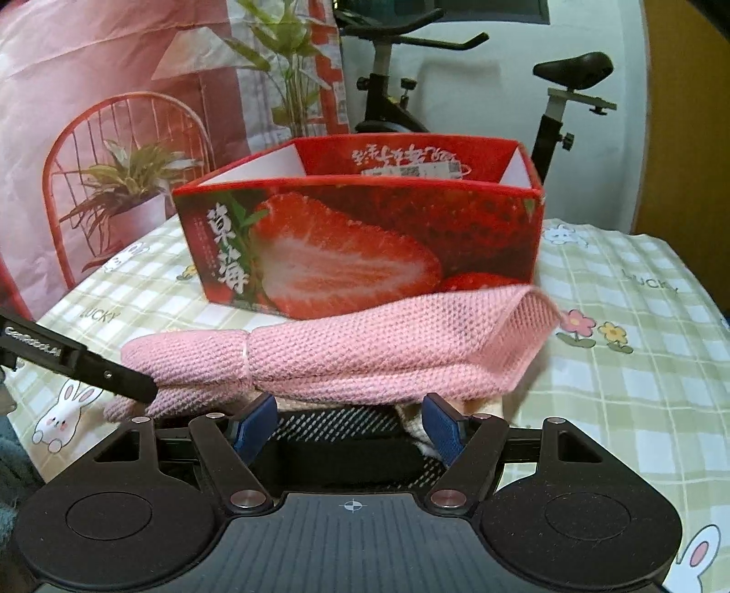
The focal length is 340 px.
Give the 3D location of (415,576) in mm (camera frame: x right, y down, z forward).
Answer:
(10, 37, 38)

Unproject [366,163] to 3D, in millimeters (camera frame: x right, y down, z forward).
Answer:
(23, -203, 412)

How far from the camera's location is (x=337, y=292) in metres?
0.266

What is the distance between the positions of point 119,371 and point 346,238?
0.176 m

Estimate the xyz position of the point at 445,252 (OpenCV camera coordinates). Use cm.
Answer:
(6.1, -4.2, 20.8)

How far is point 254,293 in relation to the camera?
1.012 feet

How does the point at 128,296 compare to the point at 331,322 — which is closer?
the point at 331,322

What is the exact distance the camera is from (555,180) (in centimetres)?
100.6

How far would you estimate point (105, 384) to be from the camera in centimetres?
16.8

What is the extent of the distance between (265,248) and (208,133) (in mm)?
614

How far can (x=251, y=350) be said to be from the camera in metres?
0.197

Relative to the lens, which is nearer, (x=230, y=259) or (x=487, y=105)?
(x=230, y=259)

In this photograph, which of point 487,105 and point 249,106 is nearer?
point 249,106

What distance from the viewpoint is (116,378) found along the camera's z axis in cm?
17.6

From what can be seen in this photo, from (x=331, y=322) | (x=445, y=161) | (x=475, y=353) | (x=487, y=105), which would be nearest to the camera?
(x=475, y=353)

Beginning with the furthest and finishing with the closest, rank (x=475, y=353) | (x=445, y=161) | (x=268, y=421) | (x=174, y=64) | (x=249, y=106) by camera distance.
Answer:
(x=249, y=106) → (x=174, y=64) → (x=445, y=161) → (x=475, y=353) → (x=268, y=421)

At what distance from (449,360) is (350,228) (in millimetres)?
109

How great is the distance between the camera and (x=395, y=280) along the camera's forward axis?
237mm

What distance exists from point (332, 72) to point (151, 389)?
1.059 metres

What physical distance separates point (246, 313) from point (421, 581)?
1.031 ft

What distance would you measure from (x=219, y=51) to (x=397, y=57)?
0.842 meters

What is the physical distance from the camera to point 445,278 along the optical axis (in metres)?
0.219

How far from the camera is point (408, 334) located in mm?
189
